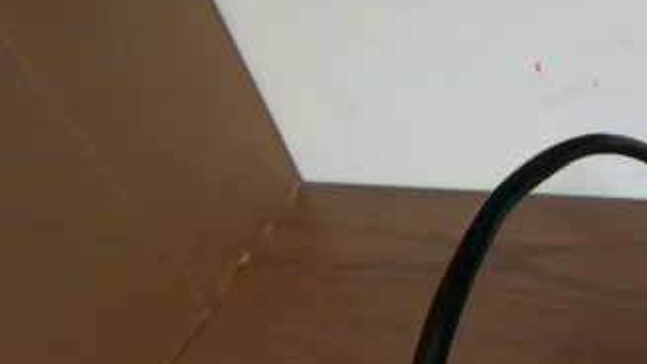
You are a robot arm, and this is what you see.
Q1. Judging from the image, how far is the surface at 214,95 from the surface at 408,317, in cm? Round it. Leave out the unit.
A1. 33

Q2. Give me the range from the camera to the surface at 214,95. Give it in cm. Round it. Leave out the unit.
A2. 75

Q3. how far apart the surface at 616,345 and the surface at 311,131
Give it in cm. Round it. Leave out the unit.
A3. 45

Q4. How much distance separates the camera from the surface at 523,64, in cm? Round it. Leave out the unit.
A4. 61

